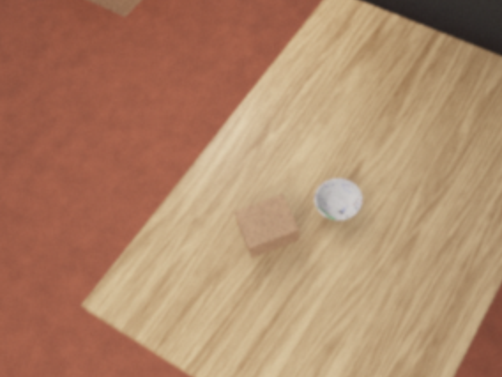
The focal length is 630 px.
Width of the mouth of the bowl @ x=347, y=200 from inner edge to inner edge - 0.078 m
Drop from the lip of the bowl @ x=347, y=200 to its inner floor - 0.020 m
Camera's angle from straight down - 32 degrees
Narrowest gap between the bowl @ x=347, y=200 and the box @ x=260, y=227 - 0.047 m
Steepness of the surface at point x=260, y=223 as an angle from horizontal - 0 degrees
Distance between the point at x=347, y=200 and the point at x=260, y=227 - 0.170 m
